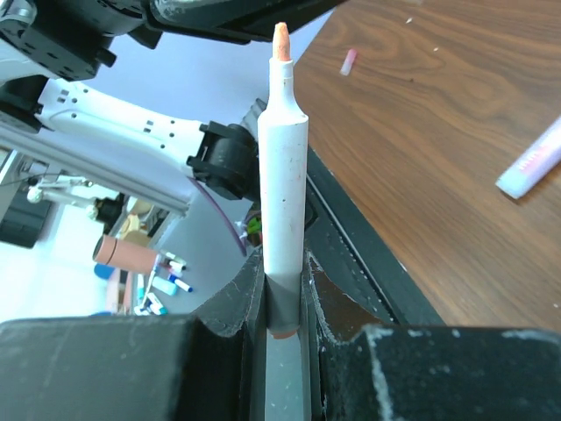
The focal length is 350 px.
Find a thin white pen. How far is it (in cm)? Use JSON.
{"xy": [282, 167], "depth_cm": 9.2}
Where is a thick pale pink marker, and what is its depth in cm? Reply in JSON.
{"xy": [532, 167], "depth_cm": 26.6}
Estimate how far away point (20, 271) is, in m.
2.39
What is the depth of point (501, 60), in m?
0.34
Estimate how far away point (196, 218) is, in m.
0.76
